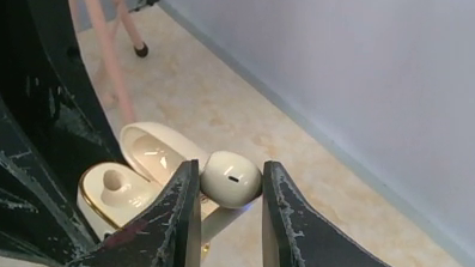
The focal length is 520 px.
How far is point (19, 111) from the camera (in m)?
0.218
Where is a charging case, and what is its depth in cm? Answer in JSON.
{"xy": [120, 188], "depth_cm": 18.5}
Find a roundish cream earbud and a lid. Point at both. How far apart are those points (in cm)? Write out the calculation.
Roundish cream earbud: pixel (229, 175), depth ~ 14.0 cm
Lid: pixel (158, 149), depth ~ 18.5 cm
Difference across the image ~ 2.7 cm
Depth difference = 18.5 - 14.0 = 4.5 cm
Total distance = sqrt(difference across the image**2 + depth difference**2) = sqrt(2.7**2 + 4.5**2) = 5.2 cm
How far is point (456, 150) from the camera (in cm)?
59.4
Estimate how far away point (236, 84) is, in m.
0.764
